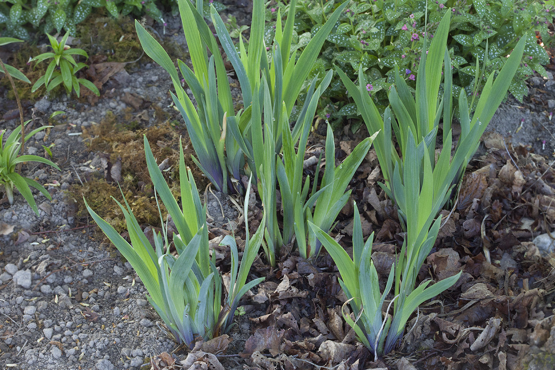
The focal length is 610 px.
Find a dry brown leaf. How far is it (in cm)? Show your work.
Location: (214, 345)
Endpoints: (192, 349), (231, 341)
Size in the image = sqrt((231 - 192)^2 + (349 - 341)^2) = 40 px
True size: about 5.5 cm
Depth = focal length * true size / size in the image = 610 * 5.5 / 40 = 83.9 cm
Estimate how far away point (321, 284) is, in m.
0.934
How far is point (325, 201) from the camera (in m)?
0.890
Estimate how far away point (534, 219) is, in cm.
101.0
